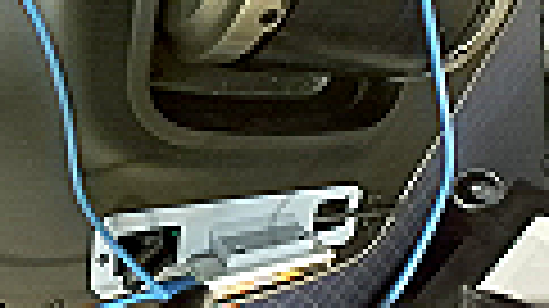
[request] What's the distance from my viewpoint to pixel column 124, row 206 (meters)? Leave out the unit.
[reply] 0.228
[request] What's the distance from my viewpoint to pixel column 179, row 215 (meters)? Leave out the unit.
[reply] 0.251
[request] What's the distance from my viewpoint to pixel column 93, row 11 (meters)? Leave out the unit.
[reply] 0.183
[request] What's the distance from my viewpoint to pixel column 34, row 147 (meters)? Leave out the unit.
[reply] 0.191
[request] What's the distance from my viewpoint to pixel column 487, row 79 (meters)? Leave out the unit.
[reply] 1.087
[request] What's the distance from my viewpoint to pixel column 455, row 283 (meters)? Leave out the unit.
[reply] 0.994
